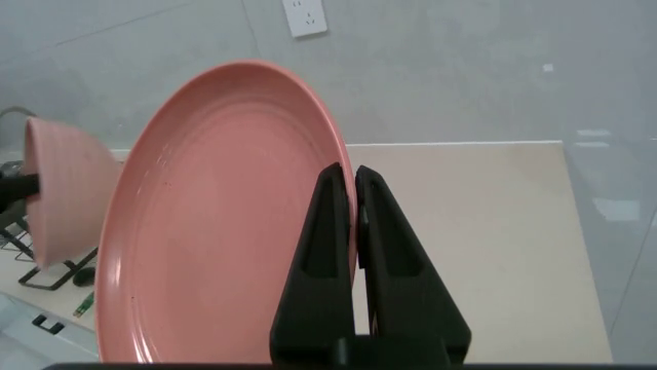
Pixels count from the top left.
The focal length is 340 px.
Is the spot at pixel <513, 130> more distant from the camera than 60 inches?
A. No B. Yes
A

How far off is the spot at pixel <110, 252> from whoever took this picture?
A. 10.0 inches B. 7.1 inches
B

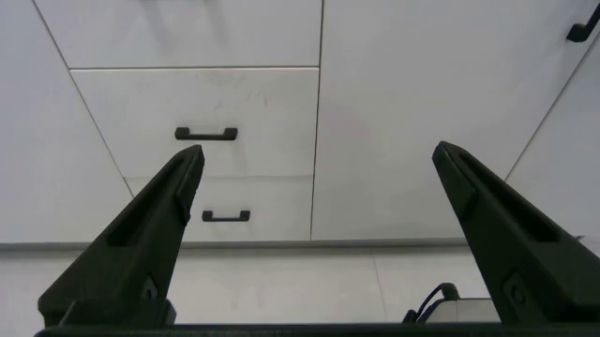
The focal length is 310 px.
Is the spot at pixel <153, 153> more distant from the camera than 10 inches?
A. No B. Yes
B

How far off is the spot at pixel <334, 267> from whoever took this picture?
A. 16.5 inches B. 4.6 inches C. 31.4 inches D. 8.7 inches
C

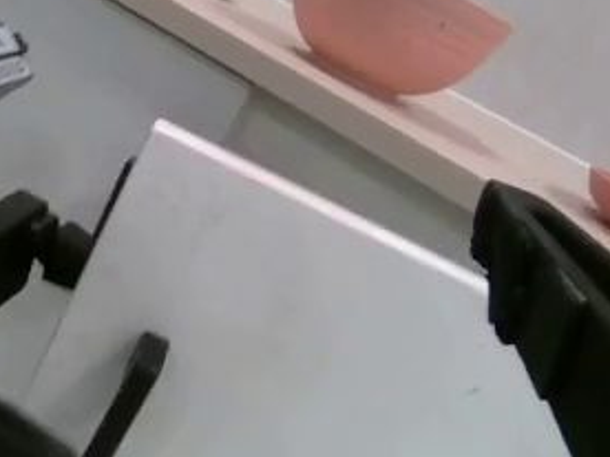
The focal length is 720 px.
Is the spot at pixel <200, 98> more distant from the camera than 10 inches?
A. No B. Yes
B

How far off is the spot at pixel <60, 58> from whoever took this picture?
A. 36.2 inches B. 18.4 inches
B

